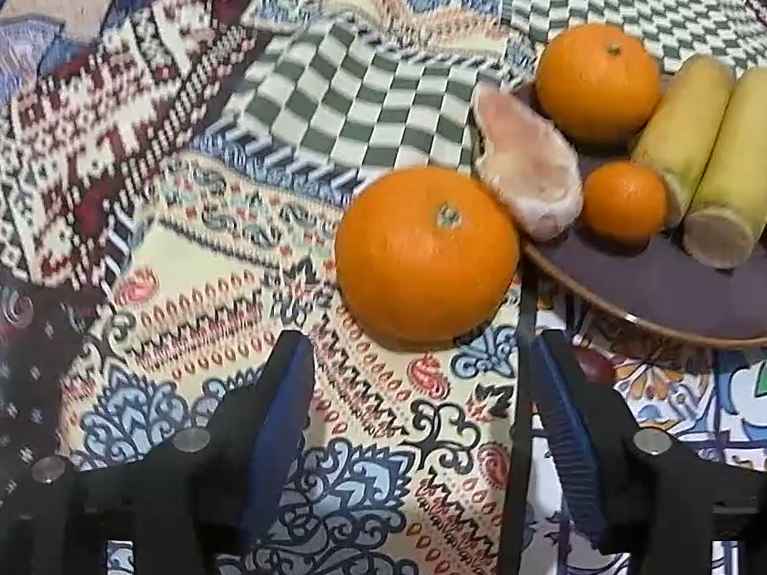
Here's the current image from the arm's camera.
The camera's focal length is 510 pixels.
Measured across, the orange at pixel (x=425, y=245) comes to 6.2 cm.
The vector from the patchwork patterned cloth at pixel (x=139, y=219) to the dark oval plate at pixel (x=661, y=290) has a length of 21.0 cm.
From the camera's viewpoint, the closer of the orange at pixel (x=425, y=245) and the peeled pomelo segment at pixel (x=527, y=163) is the orange.
